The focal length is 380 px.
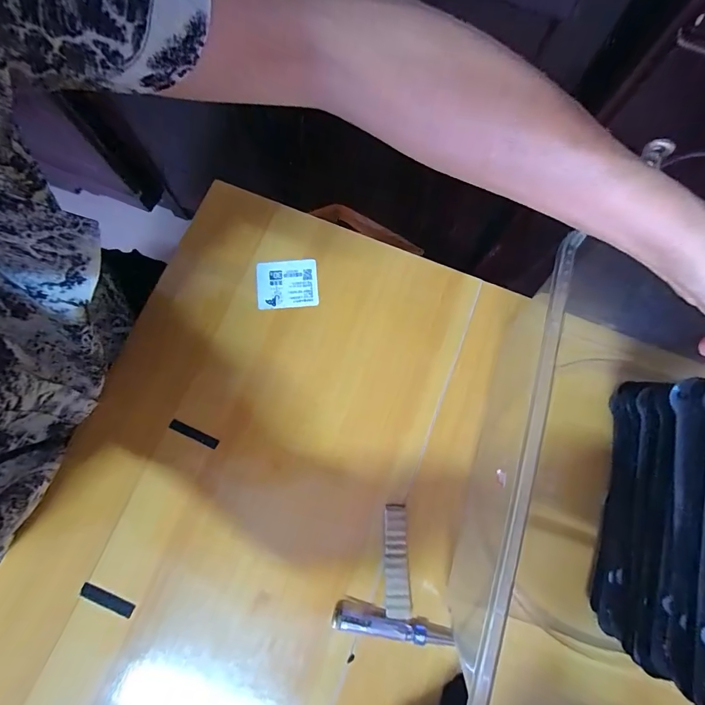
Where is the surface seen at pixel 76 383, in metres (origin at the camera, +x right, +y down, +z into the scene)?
(-0.217, 0.024, 0.299)

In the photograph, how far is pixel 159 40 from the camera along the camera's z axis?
158 millimetres

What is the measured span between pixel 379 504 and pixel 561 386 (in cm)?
20.0

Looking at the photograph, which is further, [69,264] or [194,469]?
[194,469]

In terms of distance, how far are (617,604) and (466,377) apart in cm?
21.8

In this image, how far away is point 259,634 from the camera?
0.327 meters

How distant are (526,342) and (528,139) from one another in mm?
219

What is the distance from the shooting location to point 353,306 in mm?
391

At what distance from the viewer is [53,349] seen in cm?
27.0

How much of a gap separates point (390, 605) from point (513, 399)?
8.31 inches

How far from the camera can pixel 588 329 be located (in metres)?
0.364

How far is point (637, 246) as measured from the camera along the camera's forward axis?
7.74 inches

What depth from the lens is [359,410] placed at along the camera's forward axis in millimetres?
377

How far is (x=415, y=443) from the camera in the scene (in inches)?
14.12

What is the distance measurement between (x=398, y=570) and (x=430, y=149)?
1.035 feet

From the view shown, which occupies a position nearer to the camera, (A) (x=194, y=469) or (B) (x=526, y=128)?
(B) (x=526, y=128)

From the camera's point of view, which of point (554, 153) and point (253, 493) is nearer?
point (554, 153)

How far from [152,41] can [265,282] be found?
23.0 cm

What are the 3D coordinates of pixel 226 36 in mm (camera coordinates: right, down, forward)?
(-59, -147, 177)

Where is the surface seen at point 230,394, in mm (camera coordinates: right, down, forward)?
(-121, 42, 376)

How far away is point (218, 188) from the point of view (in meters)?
0.398
